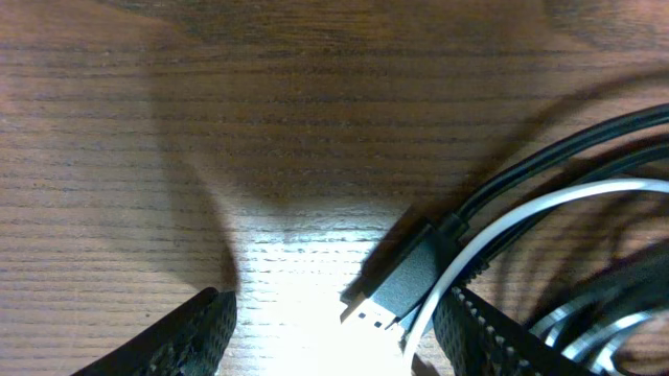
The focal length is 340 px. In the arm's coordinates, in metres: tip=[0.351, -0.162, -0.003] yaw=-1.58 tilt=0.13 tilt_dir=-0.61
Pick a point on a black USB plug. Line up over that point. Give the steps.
Black USB plug: pixel (393, 290)
Spot straight below the gripper: (331, 291)
Gap right in the image ≈ 0.017 m
Gap up in the image ≈ 0.005 m
Image right, in the arm's axes = (cos(yaw), sin(yaw)) = (cos(-1.58), sin(-1.58)) = (-0.009, -1.000)
Image up, in the arm's axes = (-sin(yaw), cos(yaw)) = (1.000, -0.009)
Move = gap right × image right + gap up × image up = 0.017 × (-0.009, -1.000) + 0.005 × (1.000, -0.009) = (0.005, -0.017) m
New position = tip + move = (0.351, -0.162) + (0.005, -0.017) = (0.356, -0.179) m
Length of the move = √(0.005² + (-0.017)²) = 0.018 m
Lined up to begin with (within 0.02 m)? 0.018 < 0.02, so yes
